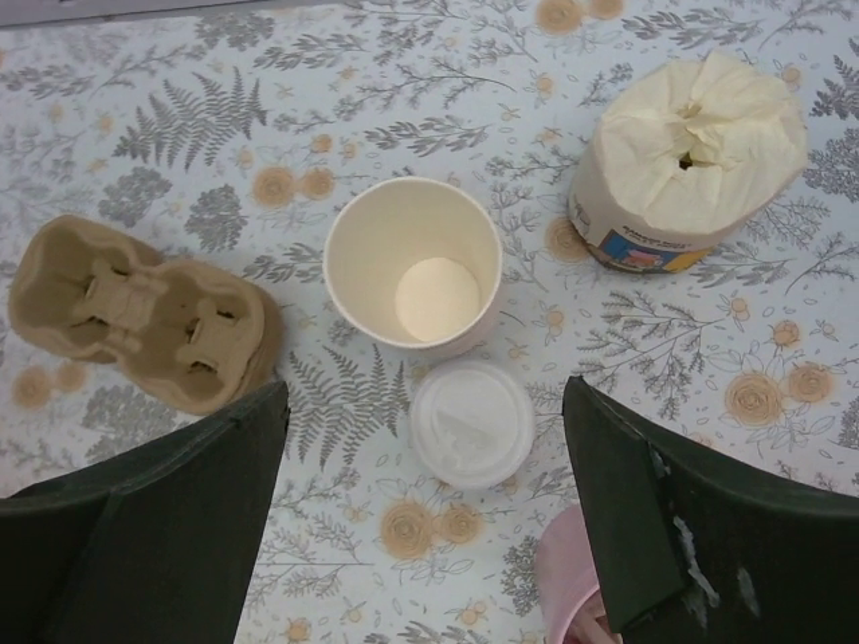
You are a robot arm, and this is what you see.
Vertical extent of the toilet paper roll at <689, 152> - 0.12 m
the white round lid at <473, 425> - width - 0.09 m
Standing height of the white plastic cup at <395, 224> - 0.17 m
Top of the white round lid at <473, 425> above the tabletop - 0.04 m
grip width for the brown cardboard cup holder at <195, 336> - 0.09 m
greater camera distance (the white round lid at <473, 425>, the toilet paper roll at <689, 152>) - The white round lid
